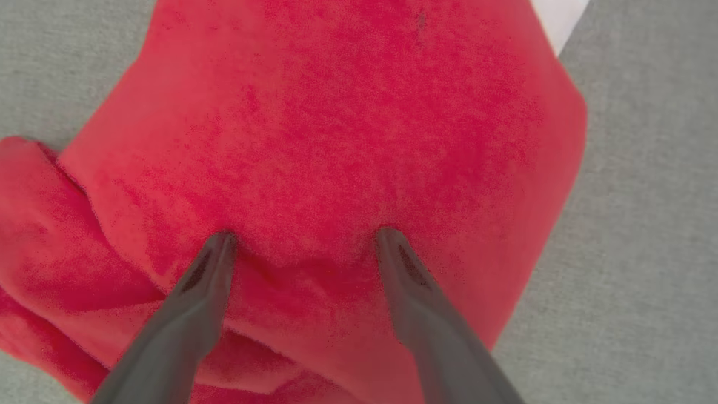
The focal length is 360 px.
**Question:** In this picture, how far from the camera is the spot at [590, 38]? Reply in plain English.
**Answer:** Its depth is about 13.9 cm.

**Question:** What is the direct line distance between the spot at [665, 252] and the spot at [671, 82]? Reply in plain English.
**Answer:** Straight line: 6.2 cm.

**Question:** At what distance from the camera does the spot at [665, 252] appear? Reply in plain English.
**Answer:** Roughly 14.0 cm from the viewpoint.

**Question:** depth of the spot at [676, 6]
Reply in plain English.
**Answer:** About 14.2 cm from the camera.

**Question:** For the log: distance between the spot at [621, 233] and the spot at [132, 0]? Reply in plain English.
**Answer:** Approximately 20.2 cm.

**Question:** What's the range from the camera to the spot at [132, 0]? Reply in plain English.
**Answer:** 13.0 cm.

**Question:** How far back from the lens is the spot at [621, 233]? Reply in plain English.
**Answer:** Somewhere near 13.9 cm.

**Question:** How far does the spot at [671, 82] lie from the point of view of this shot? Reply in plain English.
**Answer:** 14.0 cm, roughly.

